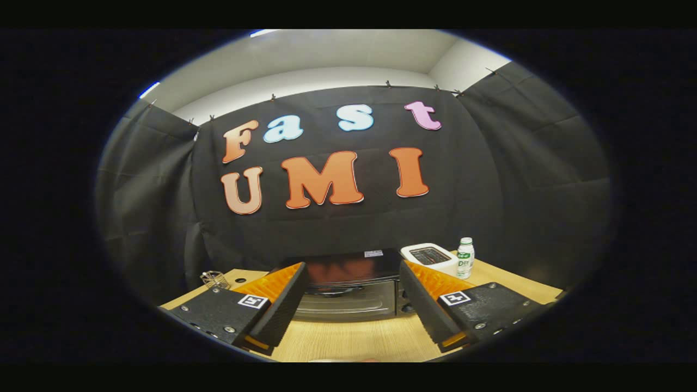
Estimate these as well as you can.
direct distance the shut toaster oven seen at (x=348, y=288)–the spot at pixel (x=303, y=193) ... 63.6 cm
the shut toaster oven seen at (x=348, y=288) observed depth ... 37.3 cm
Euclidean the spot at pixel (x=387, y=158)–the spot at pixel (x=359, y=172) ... 17.7 cm
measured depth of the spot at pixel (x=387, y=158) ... 89.4 cm
